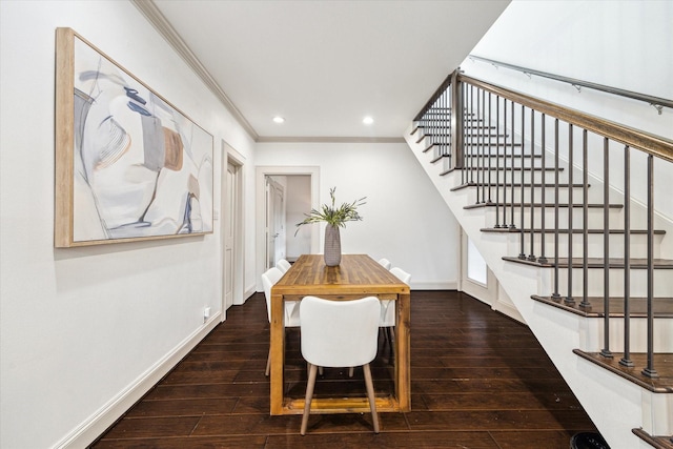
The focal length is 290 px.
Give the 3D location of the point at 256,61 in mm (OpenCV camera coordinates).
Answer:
(-713, -1444, 2535)

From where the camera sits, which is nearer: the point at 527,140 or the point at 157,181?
the point at 157,181

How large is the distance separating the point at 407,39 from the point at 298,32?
0.85 m

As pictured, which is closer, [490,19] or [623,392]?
[623,392]

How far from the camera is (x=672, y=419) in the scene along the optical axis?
3.33ft

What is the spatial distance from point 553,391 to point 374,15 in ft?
9.53

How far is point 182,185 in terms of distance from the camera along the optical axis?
2307 mm

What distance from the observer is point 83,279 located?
143 centimetres

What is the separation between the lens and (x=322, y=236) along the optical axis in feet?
15.6

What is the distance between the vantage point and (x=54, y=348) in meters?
1.28

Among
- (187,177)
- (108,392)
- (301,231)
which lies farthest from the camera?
(301,231)

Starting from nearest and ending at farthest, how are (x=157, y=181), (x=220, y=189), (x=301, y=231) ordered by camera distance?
(x=157, y=181), (x=220, y=189), (x=301, y=231)

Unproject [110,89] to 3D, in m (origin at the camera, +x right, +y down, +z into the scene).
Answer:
(-1.22, -0.73, 1.55)

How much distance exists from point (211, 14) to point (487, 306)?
439 cm

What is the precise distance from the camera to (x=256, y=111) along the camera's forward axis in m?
3.67

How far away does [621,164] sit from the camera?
89.5 inches

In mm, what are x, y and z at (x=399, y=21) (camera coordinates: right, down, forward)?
(446, -1447, 2041)

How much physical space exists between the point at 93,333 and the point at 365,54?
106 inches

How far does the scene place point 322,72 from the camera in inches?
107

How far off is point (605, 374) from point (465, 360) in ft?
4.44

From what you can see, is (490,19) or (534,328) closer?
(534,328)

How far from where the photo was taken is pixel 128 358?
175 cm

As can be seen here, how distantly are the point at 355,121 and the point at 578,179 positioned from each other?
2.62 meters
